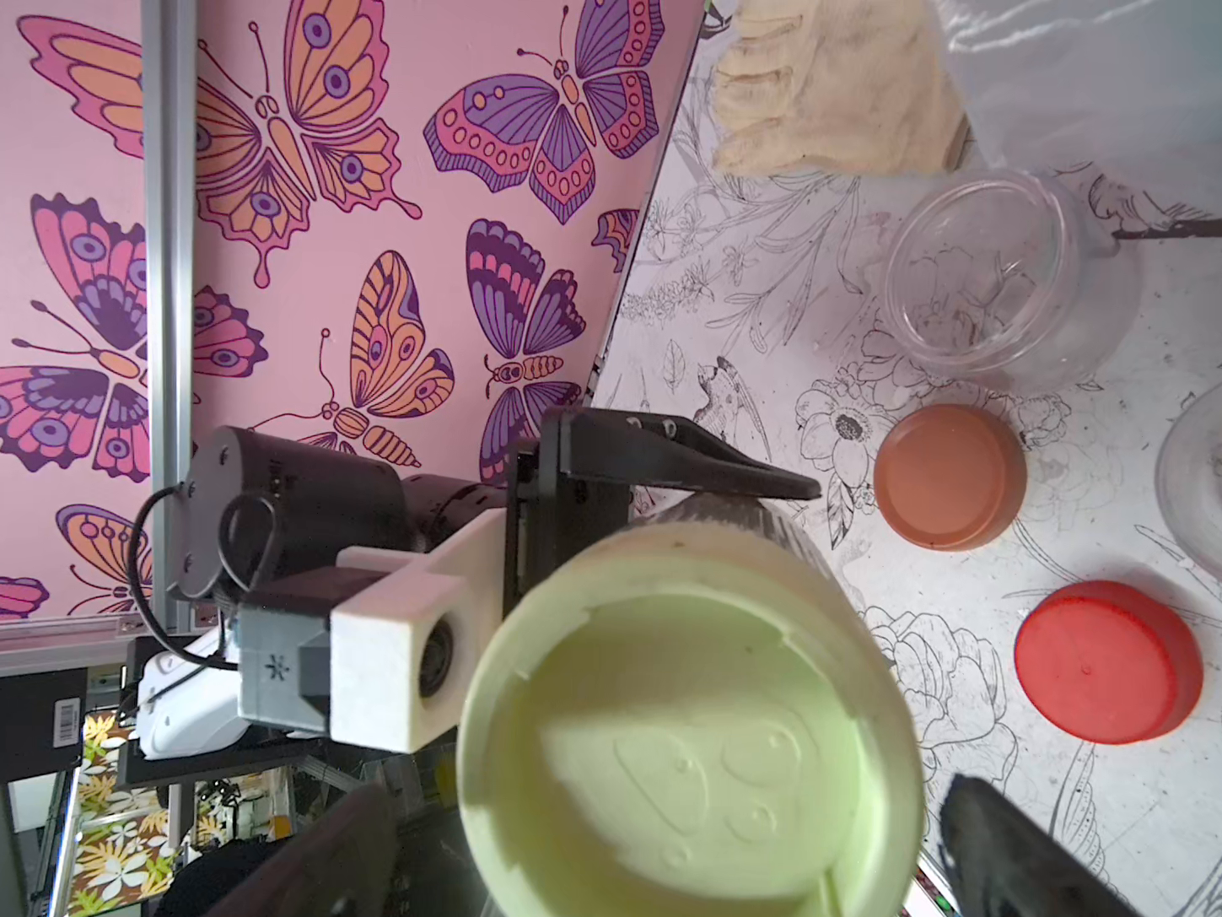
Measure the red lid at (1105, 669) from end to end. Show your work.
True size ≈ 7.0 cm
Edge pixels: (1070, 733), (1146, 596)
Apparent size = √((1146 - 1070)² + (733 - 596)²) = 157 px
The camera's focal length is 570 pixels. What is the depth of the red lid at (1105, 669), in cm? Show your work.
Depth = focal length × true size / apparent size = 570 × 7.0 / 157 = 25.4 cm
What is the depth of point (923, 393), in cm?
36.6
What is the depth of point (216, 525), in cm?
19.4
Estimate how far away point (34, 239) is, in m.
0.436
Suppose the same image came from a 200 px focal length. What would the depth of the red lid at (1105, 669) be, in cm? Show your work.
Depth = focal length × true size / apparent size = 200 × 7.0 / 157 = 8.9 cm
